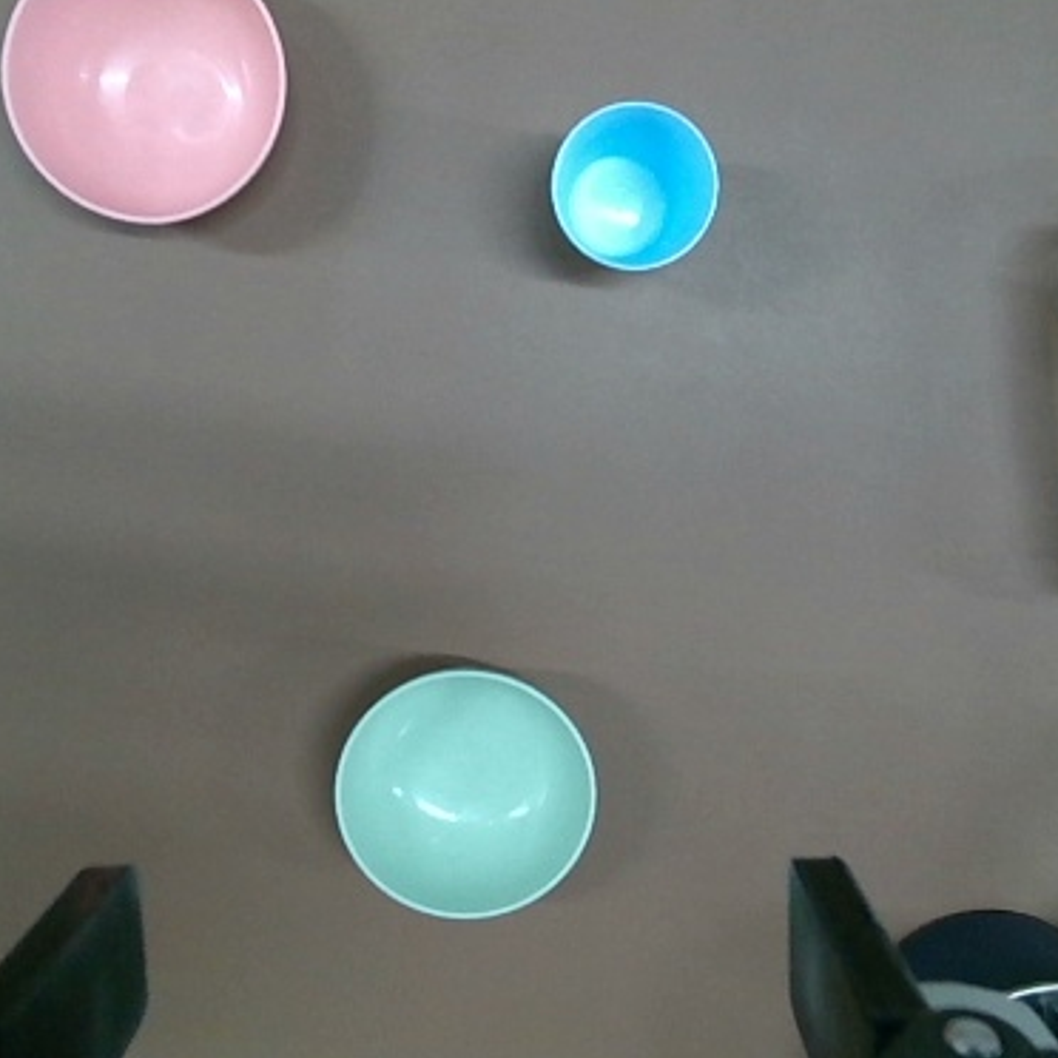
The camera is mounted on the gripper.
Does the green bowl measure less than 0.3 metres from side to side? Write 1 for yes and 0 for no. 1
